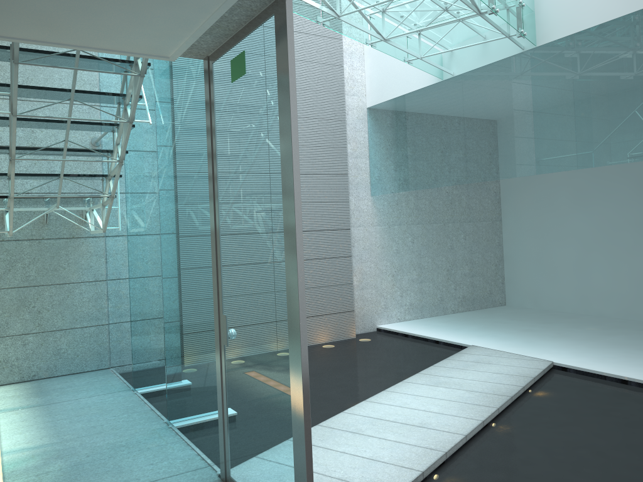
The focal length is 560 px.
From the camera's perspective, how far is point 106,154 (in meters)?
3.96

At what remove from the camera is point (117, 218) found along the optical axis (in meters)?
4.63

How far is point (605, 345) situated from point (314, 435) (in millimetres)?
3305

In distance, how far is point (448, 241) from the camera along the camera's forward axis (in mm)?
7391

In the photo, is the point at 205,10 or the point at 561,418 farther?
the point at 561,418

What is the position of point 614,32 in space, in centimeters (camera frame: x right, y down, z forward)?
(217, -140, 412)

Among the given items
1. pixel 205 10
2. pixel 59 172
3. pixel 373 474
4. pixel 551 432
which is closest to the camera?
pixel 205 10

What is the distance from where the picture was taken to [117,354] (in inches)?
188

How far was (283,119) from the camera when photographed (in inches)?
79.9

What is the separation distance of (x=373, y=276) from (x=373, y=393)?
2.63 m

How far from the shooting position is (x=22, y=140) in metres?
4.81

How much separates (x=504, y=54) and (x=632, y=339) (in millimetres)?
2980

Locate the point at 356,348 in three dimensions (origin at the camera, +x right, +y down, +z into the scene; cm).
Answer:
(36, 132, 580)

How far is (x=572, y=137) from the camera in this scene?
444cm

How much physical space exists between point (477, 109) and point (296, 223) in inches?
150

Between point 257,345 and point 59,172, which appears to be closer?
point 257,345

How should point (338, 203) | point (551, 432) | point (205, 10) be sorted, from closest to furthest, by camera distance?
1. point (205, 10)
2. point (551, 432)
3. point (338, 203)

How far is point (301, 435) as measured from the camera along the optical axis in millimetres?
1982

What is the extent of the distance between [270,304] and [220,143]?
0.84 m

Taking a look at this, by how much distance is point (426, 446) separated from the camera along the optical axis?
2974mm

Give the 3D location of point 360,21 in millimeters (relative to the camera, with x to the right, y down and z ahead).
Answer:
(305, -1585, 4393)

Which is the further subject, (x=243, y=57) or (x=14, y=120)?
(x=14, y=120)

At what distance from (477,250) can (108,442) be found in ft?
18.5
